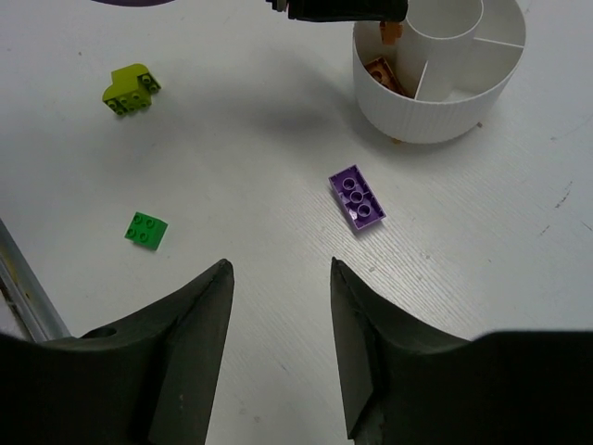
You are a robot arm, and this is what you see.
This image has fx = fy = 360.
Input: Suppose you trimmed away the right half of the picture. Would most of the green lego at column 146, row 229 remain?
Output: yes
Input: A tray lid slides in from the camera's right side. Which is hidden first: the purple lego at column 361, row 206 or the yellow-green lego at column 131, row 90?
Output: the purple lego
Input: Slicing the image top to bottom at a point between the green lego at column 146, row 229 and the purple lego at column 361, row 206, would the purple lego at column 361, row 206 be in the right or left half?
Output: right
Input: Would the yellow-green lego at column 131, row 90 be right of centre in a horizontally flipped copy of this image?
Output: yes
